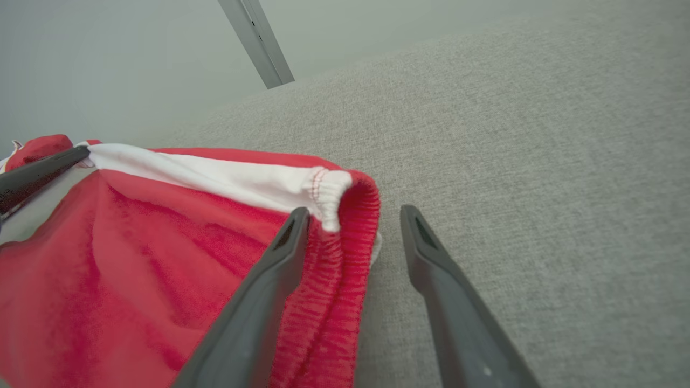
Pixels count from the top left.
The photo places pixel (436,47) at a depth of 24.8 cm.
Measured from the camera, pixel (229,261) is 13.6 cm away.
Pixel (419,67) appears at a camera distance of 22.6 cm.
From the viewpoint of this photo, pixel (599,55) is 16.8 cm away.
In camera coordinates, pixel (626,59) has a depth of 15.9 cm.
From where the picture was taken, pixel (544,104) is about 15.1 cm away.
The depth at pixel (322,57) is 57.7 cm.
